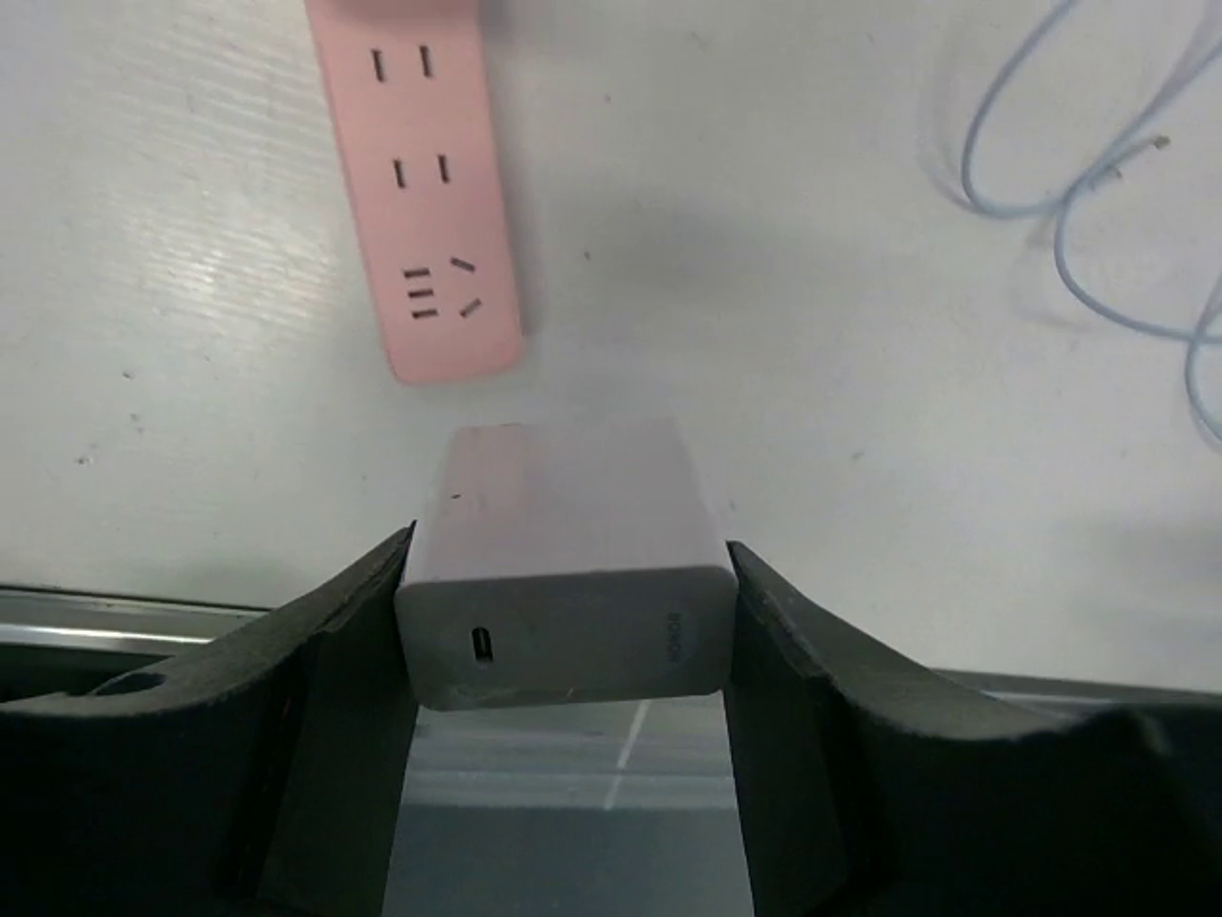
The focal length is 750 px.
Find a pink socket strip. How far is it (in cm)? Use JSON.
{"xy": [438, 230], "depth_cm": 22.3}
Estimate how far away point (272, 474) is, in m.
0.274
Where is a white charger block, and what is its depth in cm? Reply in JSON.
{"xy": [564, 554], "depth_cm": 11.6}
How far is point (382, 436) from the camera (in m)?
0.276
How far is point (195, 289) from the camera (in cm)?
24.1
